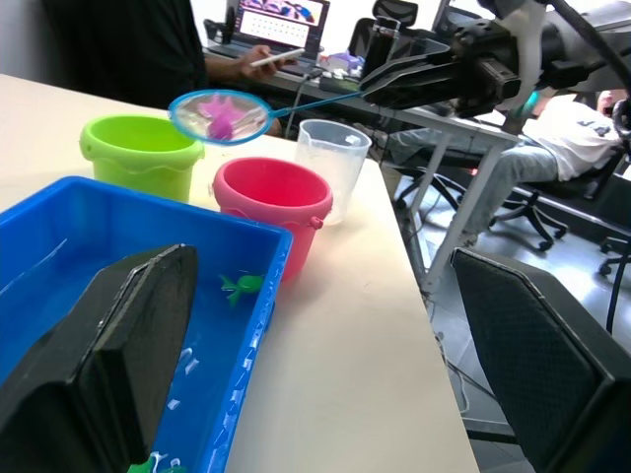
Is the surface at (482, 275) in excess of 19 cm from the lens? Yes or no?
no
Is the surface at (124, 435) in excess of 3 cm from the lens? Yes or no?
yes
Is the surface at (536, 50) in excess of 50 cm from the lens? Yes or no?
no
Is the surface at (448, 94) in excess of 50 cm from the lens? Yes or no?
no
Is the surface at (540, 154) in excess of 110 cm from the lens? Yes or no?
yes
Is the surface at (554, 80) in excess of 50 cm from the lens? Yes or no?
no
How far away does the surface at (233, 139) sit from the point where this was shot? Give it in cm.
35.1 cm
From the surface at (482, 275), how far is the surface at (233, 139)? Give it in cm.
30.6 cm
